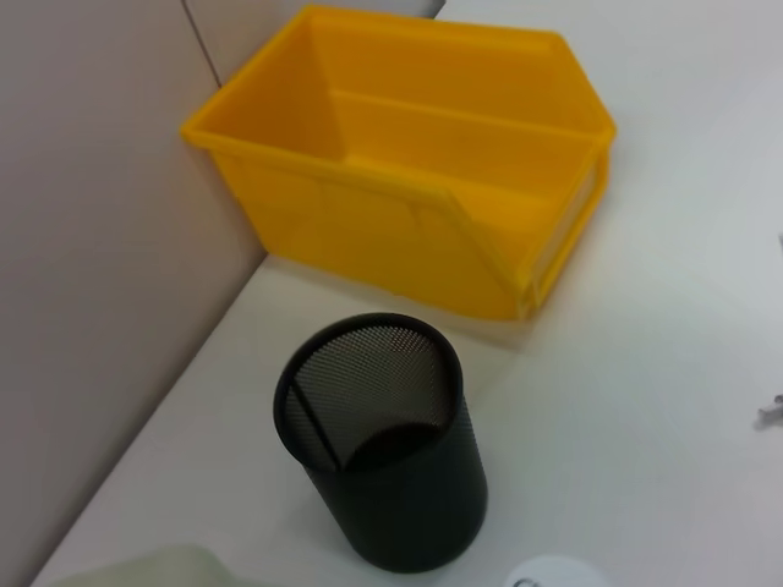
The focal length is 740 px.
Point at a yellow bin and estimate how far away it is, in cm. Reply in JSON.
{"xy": [417, 158], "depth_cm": 54.6}
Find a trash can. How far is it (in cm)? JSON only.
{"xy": [371, 412], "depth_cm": 40.0}
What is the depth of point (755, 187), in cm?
48.3
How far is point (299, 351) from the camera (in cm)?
33.9
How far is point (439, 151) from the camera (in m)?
0.530
